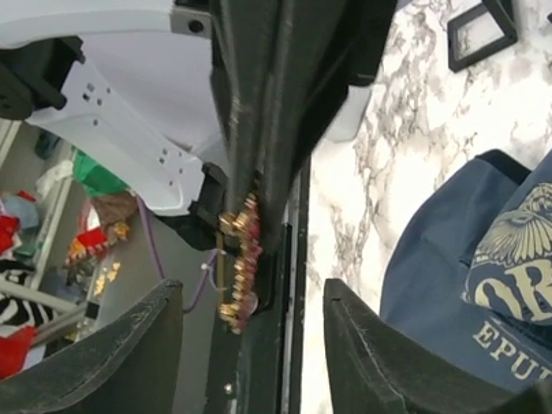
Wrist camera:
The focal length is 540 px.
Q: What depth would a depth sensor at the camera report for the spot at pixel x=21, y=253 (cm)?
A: 214.5 centimeters
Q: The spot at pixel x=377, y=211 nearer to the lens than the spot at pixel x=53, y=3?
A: no
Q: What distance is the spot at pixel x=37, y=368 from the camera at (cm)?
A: 8.6 centimeters
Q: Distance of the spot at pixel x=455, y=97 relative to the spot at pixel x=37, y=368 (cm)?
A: 52.8 centimeters
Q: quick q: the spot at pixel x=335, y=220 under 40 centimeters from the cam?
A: no
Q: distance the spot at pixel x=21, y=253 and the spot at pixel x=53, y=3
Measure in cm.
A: 205.0 centimeters
